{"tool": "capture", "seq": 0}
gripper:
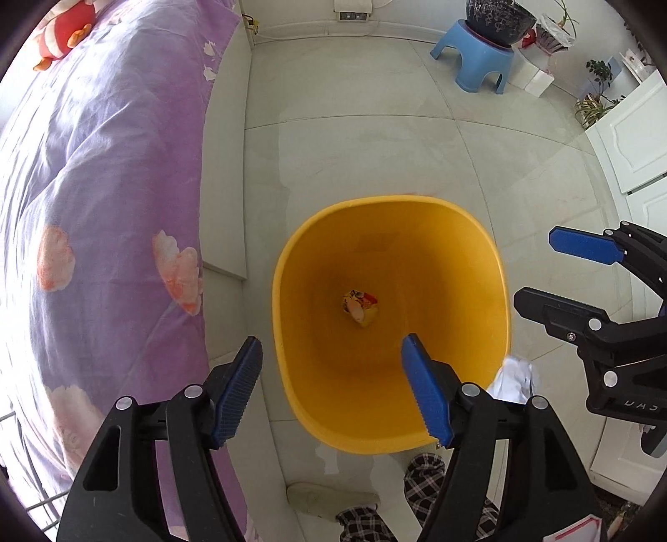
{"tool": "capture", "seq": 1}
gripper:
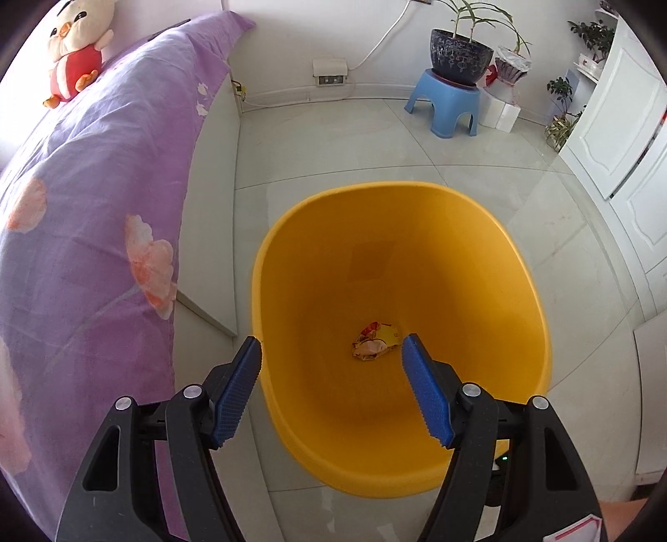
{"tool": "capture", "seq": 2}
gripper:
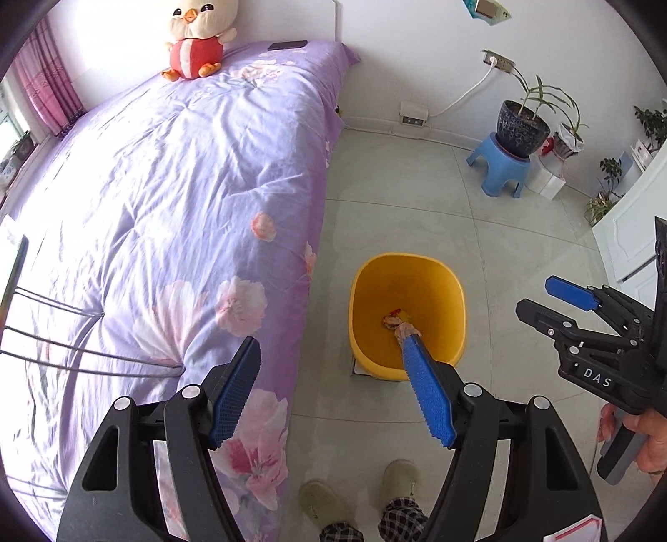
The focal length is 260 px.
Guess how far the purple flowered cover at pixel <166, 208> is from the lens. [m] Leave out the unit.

0.382

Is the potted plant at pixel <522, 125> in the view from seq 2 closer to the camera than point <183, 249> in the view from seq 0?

No

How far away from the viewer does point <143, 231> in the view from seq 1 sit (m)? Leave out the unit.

0.147

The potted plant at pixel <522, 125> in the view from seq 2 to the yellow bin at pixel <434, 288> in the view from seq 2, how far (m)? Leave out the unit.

0.860

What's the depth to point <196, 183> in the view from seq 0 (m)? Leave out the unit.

0.211

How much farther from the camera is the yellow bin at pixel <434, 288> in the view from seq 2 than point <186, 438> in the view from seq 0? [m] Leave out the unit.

0.452

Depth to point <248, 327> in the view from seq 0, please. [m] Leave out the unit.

0.555

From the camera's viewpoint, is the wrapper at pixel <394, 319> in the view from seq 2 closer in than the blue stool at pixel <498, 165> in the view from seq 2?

Yes

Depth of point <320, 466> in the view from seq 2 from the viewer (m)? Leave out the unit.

0.594

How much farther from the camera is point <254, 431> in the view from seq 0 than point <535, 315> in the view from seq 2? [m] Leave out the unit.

0.301

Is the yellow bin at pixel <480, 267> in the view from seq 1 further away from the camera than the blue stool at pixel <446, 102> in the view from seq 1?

No

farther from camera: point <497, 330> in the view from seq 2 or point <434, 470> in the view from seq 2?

point <497, 330> in the view from seq 2

